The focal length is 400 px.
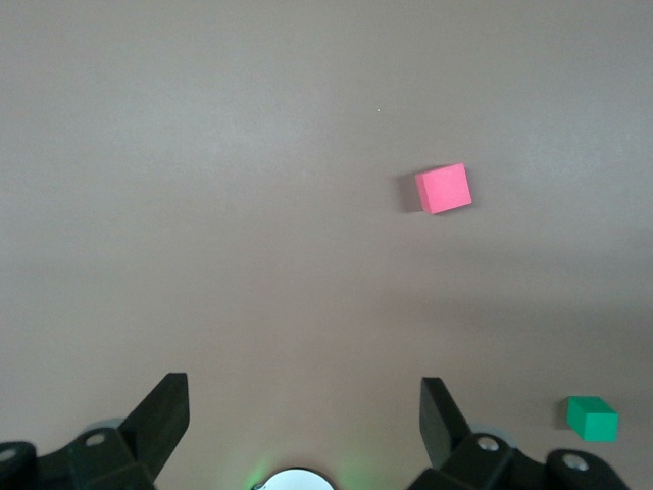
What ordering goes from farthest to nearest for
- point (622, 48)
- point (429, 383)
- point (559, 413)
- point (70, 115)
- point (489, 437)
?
point (559, 413) → point (70, 115) → point (622, 48) → point (429, 383) → point (489, 437)

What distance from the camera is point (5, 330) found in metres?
0.692

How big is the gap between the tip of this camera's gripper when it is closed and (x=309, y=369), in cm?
53.5

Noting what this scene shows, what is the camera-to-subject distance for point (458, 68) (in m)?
0.587

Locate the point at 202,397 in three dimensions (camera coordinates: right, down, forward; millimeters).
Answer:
(-225, 263, 698)

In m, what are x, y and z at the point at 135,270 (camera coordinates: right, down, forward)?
(-0.328, 0.035, 0.663)

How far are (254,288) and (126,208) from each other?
0.248 meters

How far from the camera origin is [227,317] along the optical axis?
670 millimetres

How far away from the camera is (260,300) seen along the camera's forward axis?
26.09 inches

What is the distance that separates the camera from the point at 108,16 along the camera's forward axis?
1.958ft

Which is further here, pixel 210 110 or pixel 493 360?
pixel 493 360

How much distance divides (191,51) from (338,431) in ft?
2.201

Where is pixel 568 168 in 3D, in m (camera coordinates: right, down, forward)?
(0.368, -0.124, 0.604)

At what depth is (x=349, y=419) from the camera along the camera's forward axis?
2.271ft

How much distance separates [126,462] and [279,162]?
564 millimetres

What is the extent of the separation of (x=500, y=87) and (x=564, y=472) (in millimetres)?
612

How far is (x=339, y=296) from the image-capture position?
655 mm

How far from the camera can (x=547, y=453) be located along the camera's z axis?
686mm

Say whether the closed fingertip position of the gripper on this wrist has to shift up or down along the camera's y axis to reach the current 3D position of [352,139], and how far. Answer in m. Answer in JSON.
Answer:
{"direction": "up", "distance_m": 0.232}

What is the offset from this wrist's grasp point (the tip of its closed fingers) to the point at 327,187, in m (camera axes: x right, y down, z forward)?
(0.006, -0.160, 0.461)

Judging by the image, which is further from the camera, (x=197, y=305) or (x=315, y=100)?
(x=197, y=305)

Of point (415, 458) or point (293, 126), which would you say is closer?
point (293, 126)

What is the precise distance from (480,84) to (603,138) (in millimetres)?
206

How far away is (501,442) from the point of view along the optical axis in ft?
0.354

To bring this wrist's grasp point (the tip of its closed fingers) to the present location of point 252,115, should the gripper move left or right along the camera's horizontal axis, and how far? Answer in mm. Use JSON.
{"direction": "left", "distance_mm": 109}

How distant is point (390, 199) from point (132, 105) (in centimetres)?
43.2

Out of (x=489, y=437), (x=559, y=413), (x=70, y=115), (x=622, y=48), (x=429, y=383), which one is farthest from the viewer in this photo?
(x=559, y=413)
